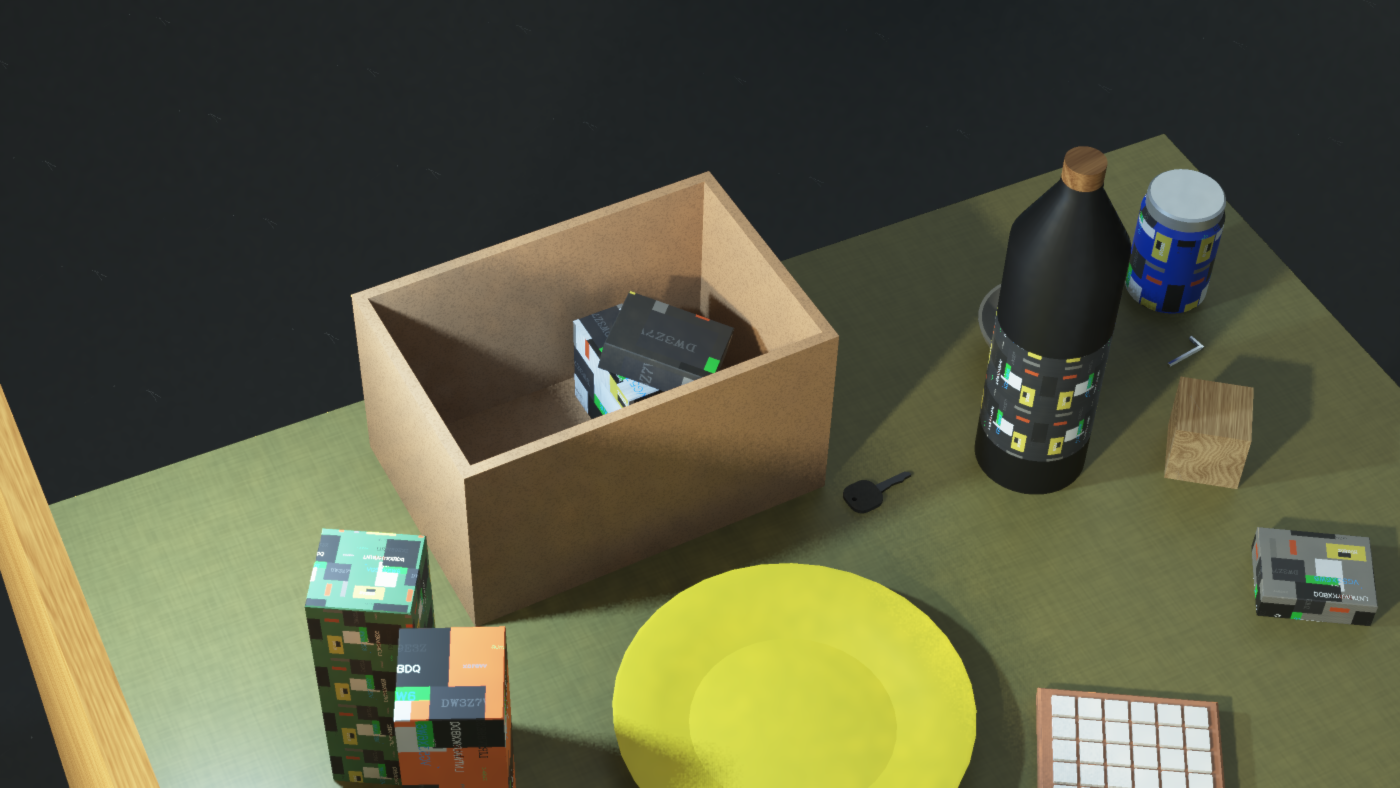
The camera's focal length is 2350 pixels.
A gripper closing on the cube at pixel (x=1209, y=432) needs an opening of about 0.2 ft.
The 3D distance between the hex key at pixel (x=1189, y=353) and the cube at pixel (x=1209, y=432) comes to 0.5 ft.
The distance of the box at pixel (x=364, y=642) from the jar at pixel (x=1176, y=241) is about 2.5 ft.
